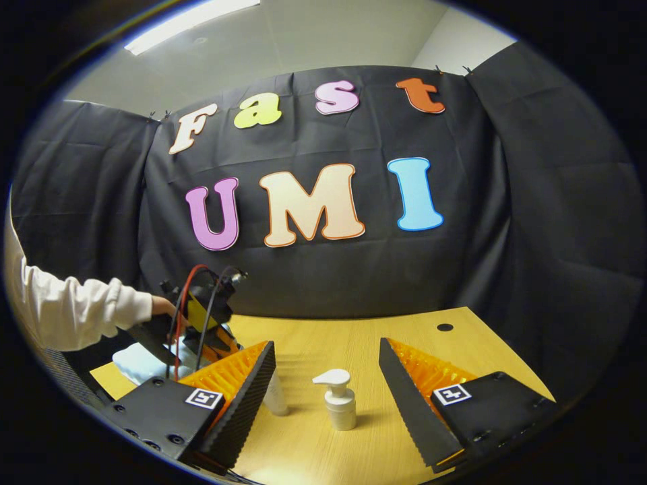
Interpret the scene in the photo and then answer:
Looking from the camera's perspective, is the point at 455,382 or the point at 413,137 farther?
the point at 413,137

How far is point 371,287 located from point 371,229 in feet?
0.811

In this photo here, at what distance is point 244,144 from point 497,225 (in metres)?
1.138

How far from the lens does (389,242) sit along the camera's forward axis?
73.9 cm

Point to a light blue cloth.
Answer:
(141,360)

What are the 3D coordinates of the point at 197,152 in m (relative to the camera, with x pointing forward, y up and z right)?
(0.828, 0.509, -0.623)

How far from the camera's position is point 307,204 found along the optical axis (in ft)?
2.552

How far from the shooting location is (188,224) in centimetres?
84.0

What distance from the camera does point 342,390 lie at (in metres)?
0.223

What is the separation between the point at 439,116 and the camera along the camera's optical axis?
67.0 centimetres

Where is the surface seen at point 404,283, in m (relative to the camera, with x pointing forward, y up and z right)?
(0.744, -0.172, 0.304)

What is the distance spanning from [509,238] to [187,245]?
1.436 m

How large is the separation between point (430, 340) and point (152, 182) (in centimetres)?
153.6

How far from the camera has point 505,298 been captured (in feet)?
2.103

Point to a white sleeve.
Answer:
(71, 312)

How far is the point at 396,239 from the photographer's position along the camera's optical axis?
2.409 feet

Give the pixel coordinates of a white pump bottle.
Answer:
[337,397]

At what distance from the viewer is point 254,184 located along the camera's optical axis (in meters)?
0.800

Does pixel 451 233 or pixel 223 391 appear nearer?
pixel 223 391
